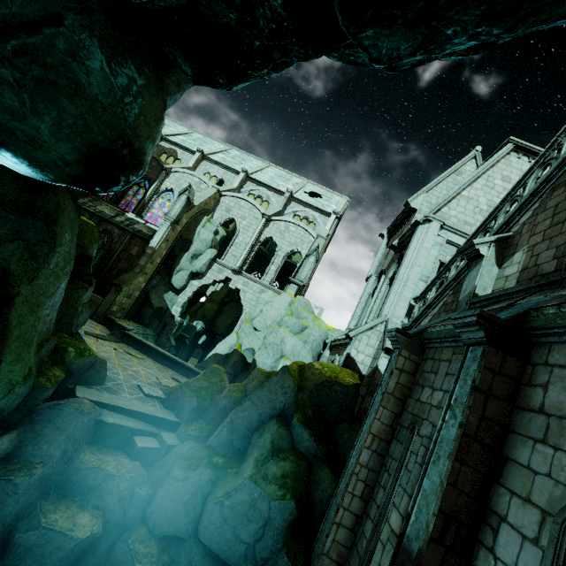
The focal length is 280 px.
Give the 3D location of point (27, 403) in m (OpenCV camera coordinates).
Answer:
(-6.43, 3.04, 7.14)

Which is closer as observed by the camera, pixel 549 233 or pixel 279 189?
pixel 549 233

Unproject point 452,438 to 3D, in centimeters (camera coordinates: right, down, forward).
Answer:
(237, 217, 396)

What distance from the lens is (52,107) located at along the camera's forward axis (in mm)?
4531

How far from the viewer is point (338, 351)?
53.1ft

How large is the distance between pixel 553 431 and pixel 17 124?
8498 millimetres

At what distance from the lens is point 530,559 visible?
2.90 meters

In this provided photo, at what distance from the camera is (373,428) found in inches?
263

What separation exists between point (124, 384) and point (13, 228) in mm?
7668

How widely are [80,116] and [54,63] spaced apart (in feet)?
2.51

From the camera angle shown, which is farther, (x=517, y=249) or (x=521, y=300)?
(x=517, y=249)

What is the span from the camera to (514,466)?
353cm

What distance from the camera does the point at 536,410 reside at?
3.59 m

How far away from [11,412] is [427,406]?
386 inches

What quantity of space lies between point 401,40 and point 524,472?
202 inches

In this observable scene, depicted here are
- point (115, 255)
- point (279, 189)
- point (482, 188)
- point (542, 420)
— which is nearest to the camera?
point (542, 420)

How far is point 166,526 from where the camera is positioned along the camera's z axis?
740 cm

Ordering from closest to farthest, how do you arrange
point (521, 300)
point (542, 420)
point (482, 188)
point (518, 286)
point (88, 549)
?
point (542, 420) → point (521, 300) → point (518, 286) → point (88, 549) → point (482, 188)

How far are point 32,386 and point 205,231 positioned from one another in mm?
21035

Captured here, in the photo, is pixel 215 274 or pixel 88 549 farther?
pixel 215 274

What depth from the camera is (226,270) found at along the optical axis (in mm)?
27188

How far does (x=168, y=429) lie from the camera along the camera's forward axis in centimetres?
1039

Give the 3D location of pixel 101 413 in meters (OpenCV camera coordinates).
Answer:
(-5.52, 3.96, 8.59)
